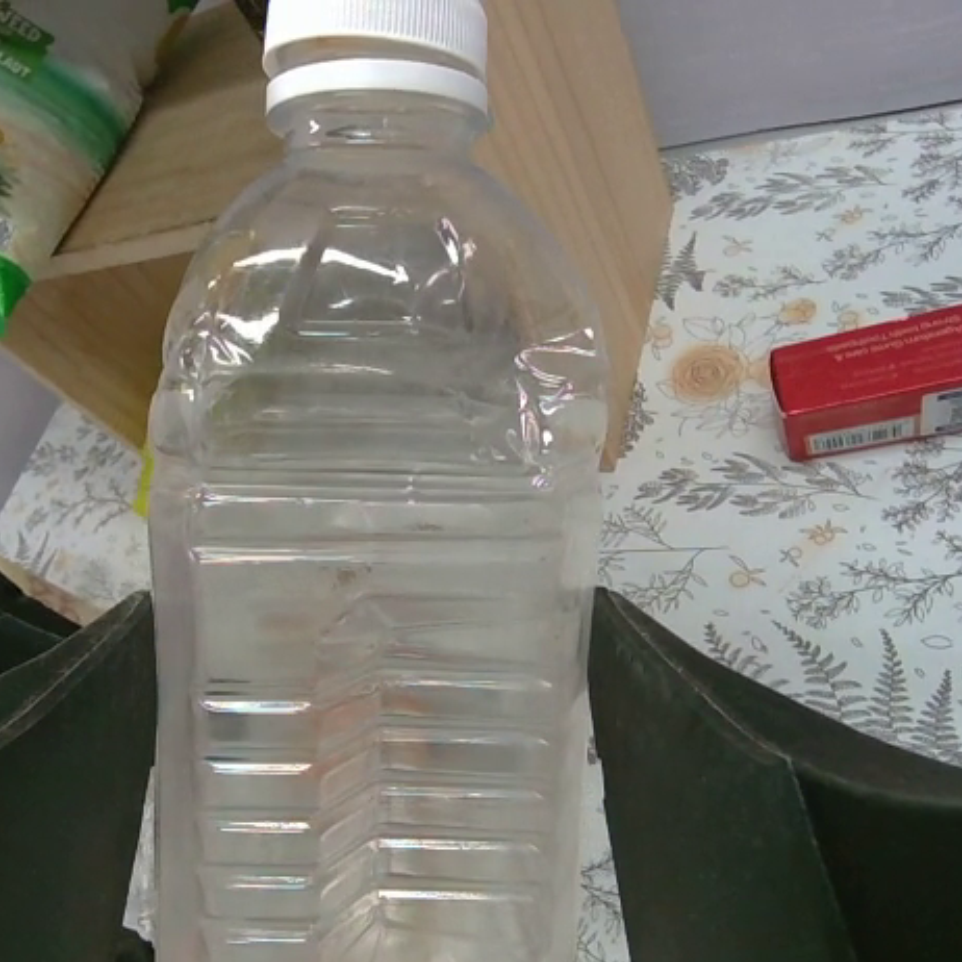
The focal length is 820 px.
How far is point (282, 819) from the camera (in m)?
0.13
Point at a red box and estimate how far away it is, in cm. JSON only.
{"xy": [950, 369], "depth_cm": 34.2}
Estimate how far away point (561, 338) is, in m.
0.13
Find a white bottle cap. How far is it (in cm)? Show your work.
Position in the image: (450, 30)
Endpoints: (265, 56), (486, 56)
Apparent size = 486 - 265 = 221 px
Actual size ≈ 3.7 cm
Distance = focal length × actual size / apparent size = 820 × 3.7 / 221 = 13.7 cm
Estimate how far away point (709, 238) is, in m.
0.50
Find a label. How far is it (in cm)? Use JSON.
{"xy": [883, 432], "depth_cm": 37.5}
